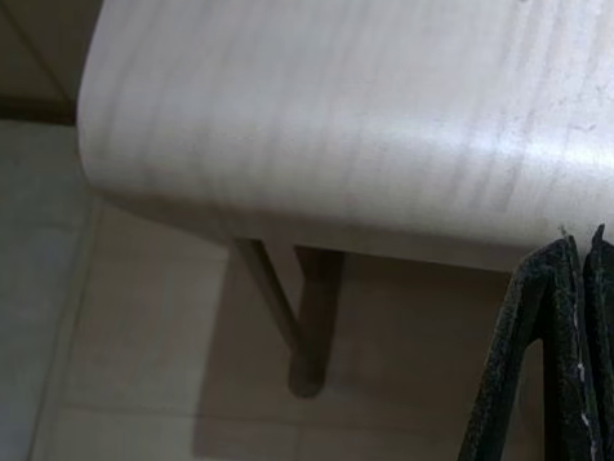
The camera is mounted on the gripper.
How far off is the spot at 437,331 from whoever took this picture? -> Looks like 1139 mm.
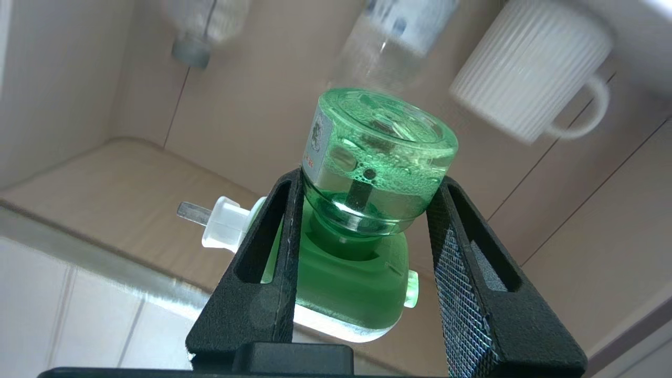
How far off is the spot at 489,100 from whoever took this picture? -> Looks like 275 mm.
